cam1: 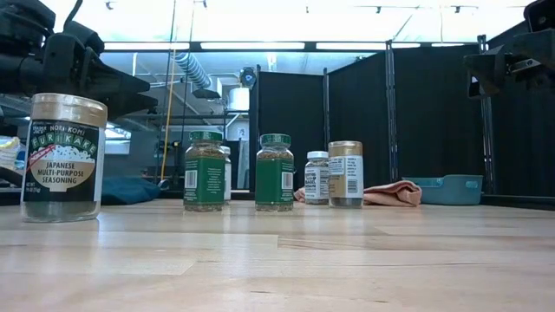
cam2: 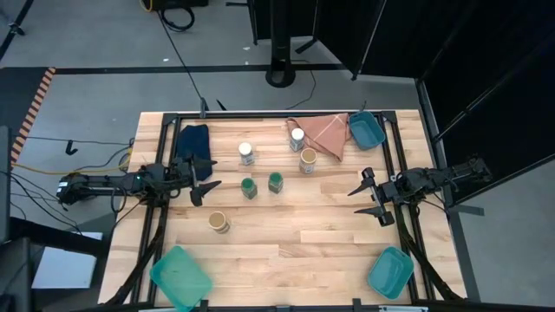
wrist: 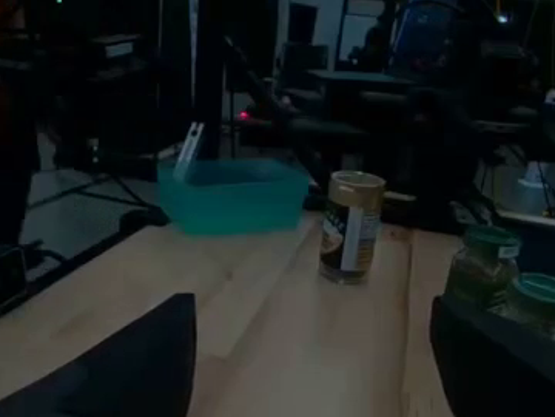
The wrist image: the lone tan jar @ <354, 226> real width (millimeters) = 58
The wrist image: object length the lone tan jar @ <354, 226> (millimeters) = 119
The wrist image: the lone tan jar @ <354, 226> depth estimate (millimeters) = 521
